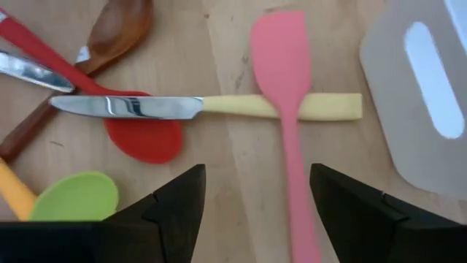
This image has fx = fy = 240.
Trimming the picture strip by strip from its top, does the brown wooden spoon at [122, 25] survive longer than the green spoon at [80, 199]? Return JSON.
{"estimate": "no"}
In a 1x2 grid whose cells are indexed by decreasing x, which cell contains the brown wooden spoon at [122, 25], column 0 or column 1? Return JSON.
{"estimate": "column 1"}
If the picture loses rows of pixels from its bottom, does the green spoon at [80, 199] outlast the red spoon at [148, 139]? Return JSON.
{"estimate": "no"}
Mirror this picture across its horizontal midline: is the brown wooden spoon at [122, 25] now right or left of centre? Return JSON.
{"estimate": "left"}
